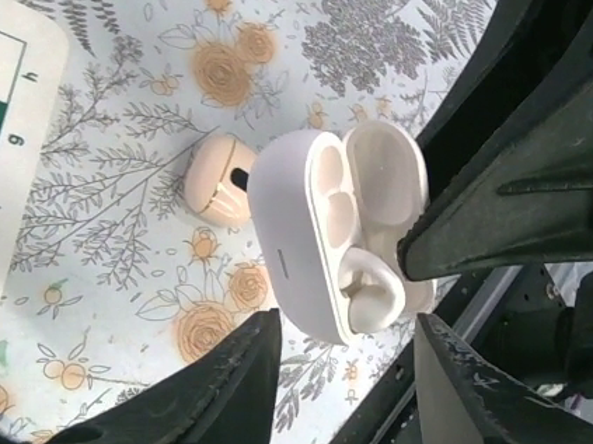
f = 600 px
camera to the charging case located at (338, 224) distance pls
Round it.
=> 7 inches
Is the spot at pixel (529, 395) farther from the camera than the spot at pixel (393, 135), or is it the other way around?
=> the spot at pixel (393, 135)
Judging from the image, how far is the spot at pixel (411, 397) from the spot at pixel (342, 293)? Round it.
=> 12 inches
